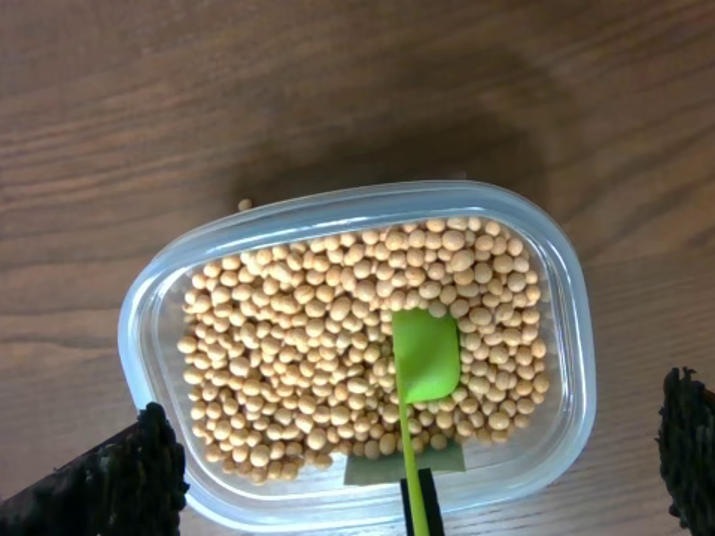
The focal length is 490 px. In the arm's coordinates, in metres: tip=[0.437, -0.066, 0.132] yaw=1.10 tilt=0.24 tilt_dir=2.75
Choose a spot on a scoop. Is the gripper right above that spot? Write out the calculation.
Scoop: pixel (425, 334)
Spot straight below the gripper: (407, 320)
Offset right in the picture ≈ 0.007 m
Offset up in the picture ≈ -0.004 m
Picture right, in the arm's axes = (cos(yaw), sin(yaw)) = (cos(1.10), sin(1.10)) = (0.454, 0.891)
Picture up, in the arm's axes = (-sin(yaw), cos(yaw)) = (-0.891, 0.454)
Move = offset right × picture right + offset up × picture up = 0.007 × (0.454, 0.891) + (-0.004) × (-0.891, 0.454) = (0.007, 0.004) m
New position = tip + move = (0.437, -0.066) + (0.007, 0.004) = (0.444, -0.062) m
Length of the move = √(0.007² + 0.004²) = 0.008 m
Lined up (within 0.02 m)? 0.008 < 0.02, so yes
